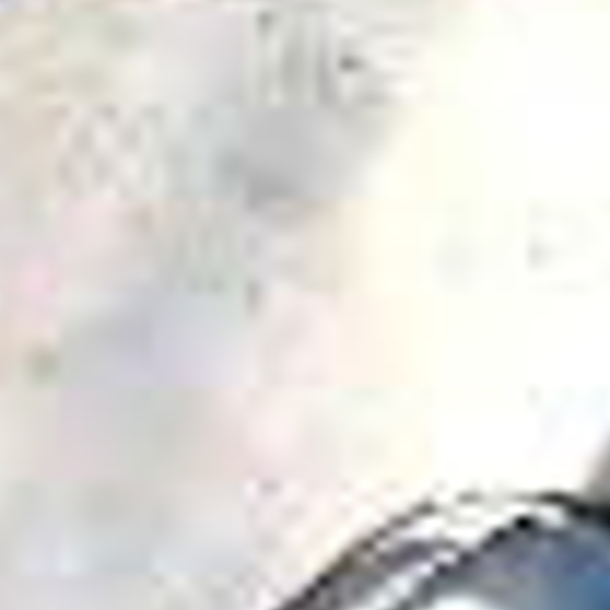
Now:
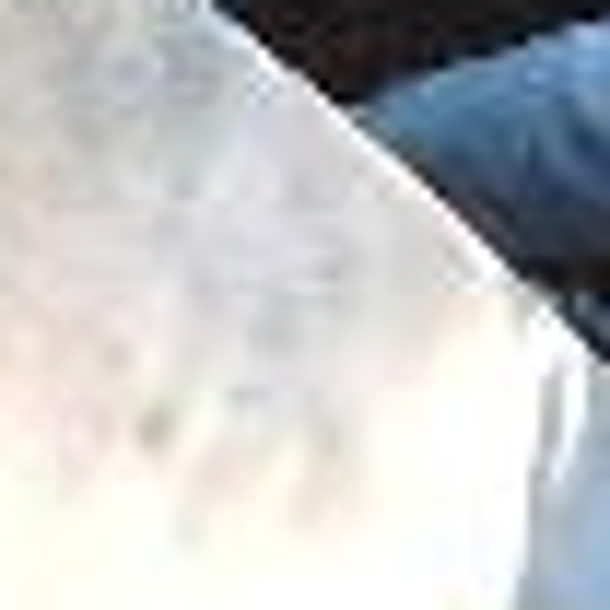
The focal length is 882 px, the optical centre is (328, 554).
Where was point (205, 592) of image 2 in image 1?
out of view
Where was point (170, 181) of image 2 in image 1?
out of view
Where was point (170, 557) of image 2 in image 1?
out of view
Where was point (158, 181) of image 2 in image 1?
out of view
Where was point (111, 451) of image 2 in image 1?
out of view
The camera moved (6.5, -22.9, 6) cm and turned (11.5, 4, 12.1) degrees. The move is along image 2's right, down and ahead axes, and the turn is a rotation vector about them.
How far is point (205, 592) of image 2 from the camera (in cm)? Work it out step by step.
Match in image 1: out of view, so can't triangulate
Estimated depth ≈ 28.1 cm
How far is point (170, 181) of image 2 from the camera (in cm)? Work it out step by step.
Match in image 1: out of view, so can't triangulate
Estimated depth ≈ 26.0 cm
